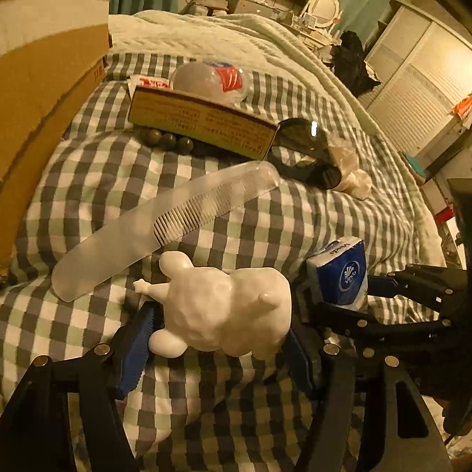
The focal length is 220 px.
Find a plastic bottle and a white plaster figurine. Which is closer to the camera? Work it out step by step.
Plastic bottle: pixel (221, 82), depth ≈ 16.9 cm
White plaster figurine: pixel (239, 313), depth ≈ 9.4 cm
Comparison: 9.4 < 16.9
Closer to the camera: white plaster figurine
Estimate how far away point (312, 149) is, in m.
0.166
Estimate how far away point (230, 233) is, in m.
0.135
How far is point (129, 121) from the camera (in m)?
0.135
